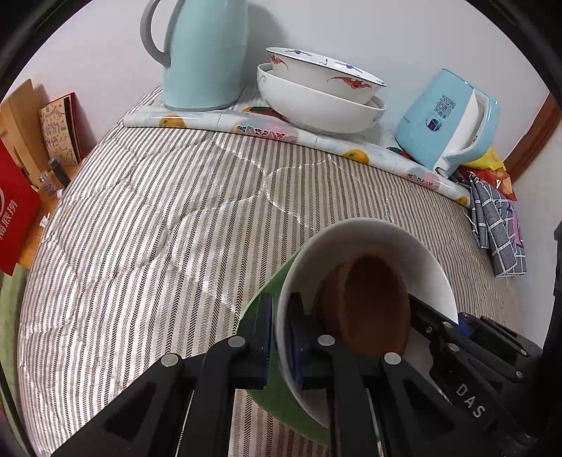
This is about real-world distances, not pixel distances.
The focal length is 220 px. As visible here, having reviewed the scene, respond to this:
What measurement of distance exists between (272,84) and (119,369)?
1.048ft

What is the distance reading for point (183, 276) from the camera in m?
0.157

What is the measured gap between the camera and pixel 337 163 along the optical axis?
258 millimetres

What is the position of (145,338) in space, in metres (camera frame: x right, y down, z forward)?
(-0.097, 0.069, 0.127)

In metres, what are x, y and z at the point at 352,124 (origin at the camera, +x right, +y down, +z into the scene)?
(0.094, -0.150, 0.229)

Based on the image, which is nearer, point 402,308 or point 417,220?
point 402,308

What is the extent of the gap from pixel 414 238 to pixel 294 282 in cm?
8.6

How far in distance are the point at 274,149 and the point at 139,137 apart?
18.3cm

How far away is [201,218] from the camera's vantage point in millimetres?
183

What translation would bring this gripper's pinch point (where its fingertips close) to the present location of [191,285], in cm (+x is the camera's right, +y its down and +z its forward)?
(-6.6, -0.4, 2.5)

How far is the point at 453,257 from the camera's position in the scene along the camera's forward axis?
233 mm

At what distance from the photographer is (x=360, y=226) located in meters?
0.120

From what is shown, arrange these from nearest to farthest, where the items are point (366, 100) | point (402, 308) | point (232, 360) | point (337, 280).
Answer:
point (232, 360) < point (337, 280) < point (402, 308) < point (366, 100)

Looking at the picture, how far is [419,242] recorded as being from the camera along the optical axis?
11.9 centimetres

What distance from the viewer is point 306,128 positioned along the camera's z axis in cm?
24.7

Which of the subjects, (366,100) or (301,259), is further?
(366,100)

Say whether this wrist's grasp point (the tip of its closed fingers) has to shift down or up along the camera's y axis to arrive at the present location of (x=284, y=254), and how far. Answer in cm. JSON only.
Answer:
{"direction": "up", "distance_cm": 2.7}

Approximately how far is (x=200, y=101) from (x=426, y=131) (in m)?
0.365

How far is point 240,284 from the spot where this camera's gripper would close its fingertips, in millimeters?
44

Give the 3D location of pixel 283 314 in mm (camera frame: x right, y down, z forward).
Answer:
(3, 30, 88)

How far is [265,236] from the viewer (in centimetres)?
18.8

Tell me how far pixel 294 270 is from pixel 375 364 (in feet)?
0.174

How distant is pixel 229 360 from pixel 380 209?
234 millimetres

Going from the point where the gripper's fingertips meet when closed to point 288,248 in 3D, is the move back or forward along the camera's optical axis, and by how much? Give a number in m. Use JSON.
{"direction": "forward", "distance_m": 0.056}

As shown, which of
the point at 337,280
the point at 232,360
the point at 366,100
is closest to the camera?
the point at 232,360

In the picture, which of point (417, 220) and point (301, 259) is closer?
point (301, 259)

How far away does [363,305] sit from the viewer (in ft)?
0.392
